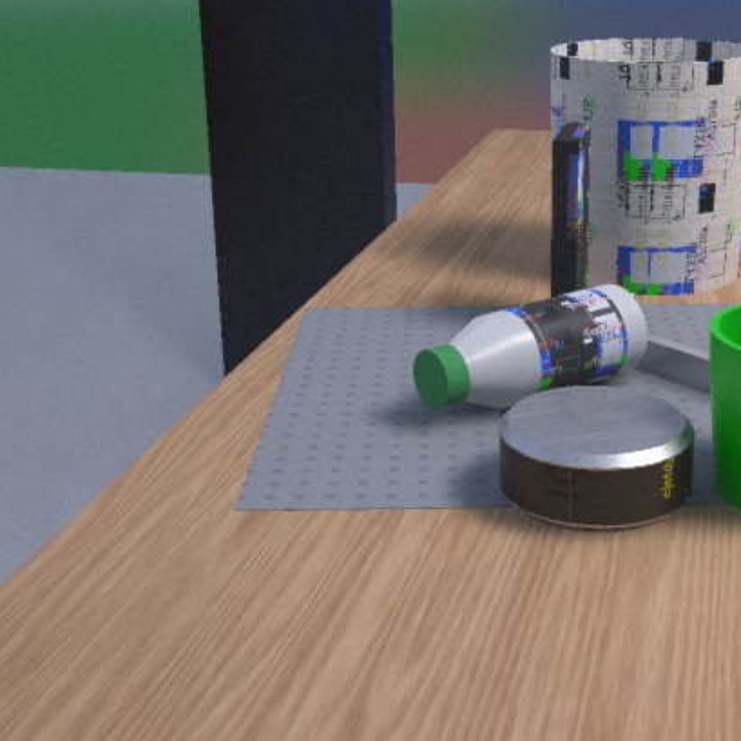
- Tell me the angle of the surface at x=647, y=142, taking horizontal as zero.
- 88°.
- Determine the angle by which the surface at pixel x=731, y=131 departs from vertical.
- 2°.
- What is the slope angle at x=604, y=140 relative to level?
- 88°.
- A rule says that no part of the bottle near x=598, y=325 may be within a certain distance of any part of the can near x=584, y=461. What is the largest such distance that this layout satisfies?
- 0.041m.
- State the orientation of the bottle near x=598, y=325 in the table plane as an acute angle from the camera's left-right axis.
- 33°.
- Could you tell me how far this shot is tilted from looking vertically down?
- 69°.
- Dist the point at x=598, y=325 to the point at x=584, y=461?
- 0.157m.
